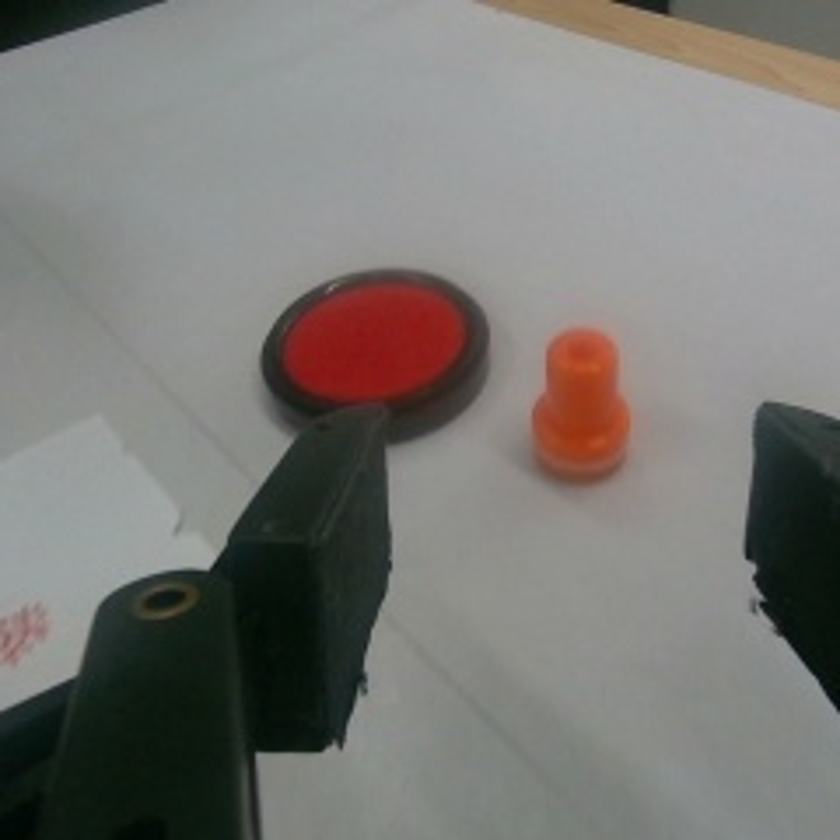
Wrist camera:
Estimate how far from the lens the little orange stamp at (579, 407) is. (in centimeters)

19.0 centimeters

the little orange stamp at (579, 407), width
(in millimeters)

25 millimeters

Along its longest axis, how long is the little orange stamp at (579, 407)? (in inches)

1.6 inches

